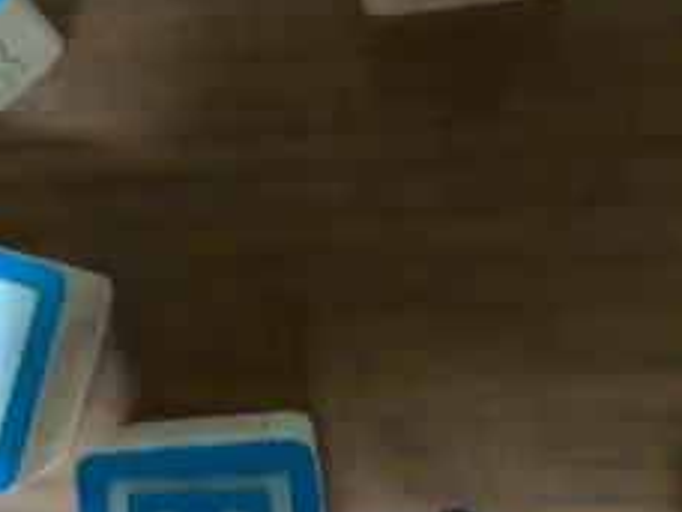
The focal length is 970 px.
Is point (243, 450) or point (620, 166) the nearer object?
point (243, 450)

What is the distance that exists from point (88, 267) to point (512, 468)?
70mm

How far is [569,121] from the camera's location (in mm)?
153

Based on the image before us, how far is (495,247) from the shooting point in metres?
0.151

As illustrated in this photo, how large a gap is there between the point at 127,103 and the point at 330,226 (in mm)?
37

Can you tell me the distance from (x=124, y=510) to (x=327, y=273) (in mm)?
50

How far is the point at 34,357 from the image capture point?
117mm

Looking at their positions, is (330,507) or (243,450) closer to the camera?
(243,450)

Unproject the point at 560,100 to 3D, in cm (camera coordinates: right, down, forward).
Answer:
(3.1, -2.3, 15.3)

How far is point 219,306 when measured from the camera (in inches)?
5.84

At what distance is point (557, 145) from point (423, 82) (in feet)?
0.070

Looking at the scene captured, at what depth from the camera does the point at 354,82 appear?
0.152m

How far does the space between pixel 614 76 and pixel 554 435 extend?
0.053 meters

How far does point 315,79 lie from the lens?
0.496ft

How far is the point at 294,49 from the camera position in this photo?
0.497 feet

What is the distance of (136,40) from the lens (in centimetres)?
15.0

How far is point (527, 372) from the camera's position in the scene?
150mm

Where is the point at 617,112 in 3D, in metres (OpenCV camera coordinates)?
(0.039, -0.021, 0.153)

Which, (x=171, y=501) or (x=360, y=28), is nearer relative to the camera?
(x=171, y=501)

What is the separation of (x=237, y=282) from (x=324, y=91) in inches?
1.26

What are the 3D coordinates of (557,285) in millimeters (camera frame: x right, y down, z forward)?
(30, 4, 151)
